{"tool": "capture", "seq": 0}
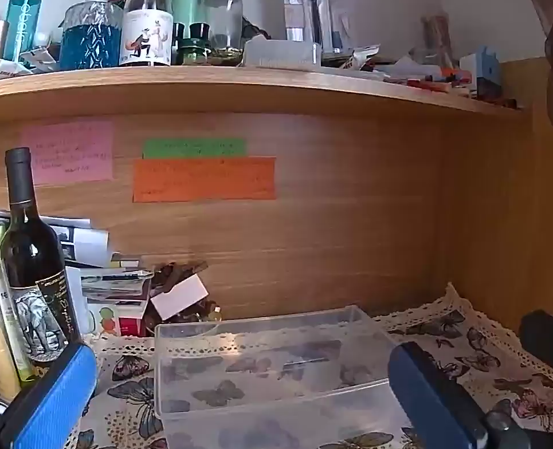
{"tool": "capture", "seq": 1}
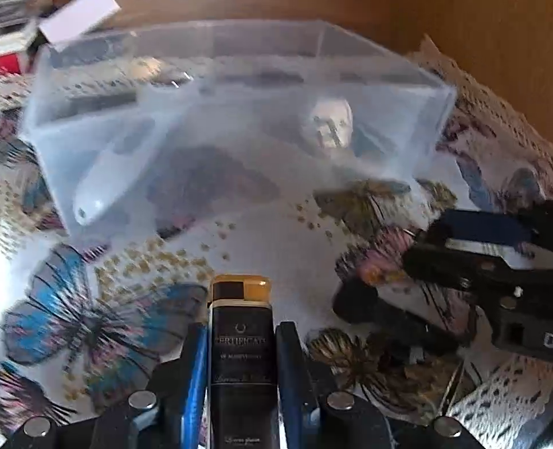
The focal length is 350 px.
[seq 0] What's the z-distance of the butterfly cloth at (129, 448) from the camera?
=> 26.4 centimetres
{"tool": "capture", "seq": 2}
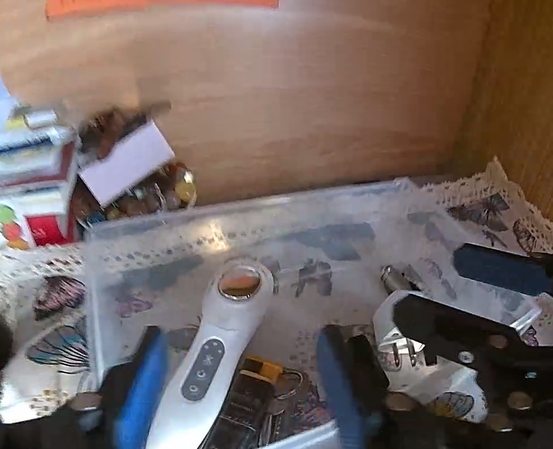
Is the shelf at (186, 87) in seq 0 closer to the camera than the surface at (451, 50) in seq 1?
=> Yep
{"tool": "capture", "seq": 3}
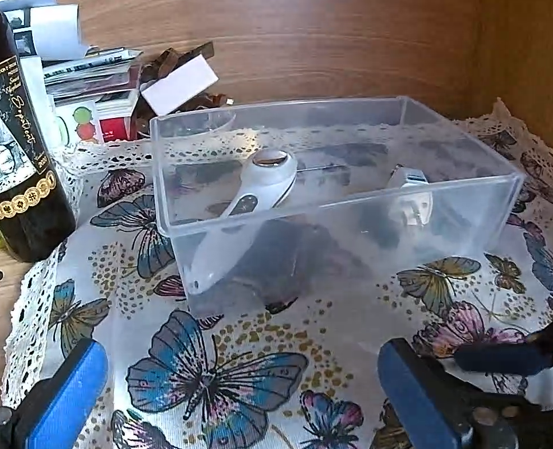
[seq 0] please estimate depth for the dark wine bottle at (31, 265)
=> 27.5 centimetres
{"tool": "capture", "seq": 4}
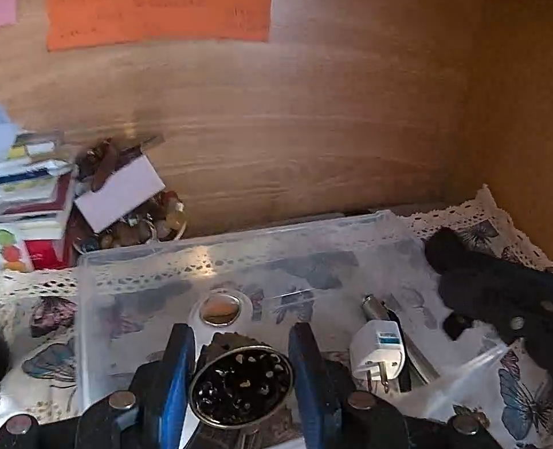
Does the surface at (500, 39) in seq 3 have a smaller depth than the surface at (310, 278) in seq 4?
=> Nope
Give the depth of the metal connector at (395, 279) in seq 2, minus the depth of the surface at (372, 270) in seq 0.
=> -32.5 centimetres
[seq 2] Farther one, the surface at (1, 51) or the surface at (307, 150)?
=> The surface at (307, 150)
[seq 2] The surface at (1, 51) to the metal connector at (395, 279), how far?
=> 39.1 centimetres
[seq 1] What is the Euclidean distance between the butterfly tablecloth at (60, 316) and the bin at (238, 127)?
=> 11.8 centimetres
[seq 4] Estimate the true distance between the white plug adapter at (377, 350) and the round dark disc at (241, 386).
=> 14.9 centimetres
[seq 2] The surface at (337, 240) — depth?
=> 33.0 centimetres
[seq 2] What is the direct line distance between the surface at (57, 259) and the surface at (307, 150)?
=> 28.7 centimetres
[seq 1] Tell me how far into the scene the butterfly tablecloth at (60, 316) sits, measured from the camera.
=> 13.1 centimetres
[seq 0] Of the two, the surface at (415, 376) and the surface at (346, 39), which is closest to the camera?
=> The surface at (415, 376)
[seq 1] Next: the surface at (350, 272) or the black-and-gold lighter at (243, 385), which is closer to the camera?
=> The black-and-gold lighter at (243, 385)
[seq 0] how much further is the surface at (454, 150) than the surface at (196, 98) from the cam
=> 20.2 centimetres
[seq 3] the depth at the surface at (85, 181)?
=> 29.3 centimetres
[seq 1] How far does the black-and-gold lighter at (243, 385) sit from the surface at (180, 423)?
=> 3.8 centimetres
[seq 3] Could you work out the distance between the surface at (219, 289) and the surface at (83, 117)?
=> 20.3 centimetres
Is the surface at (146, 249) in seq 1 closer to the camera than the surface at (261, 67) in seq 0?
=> Yep
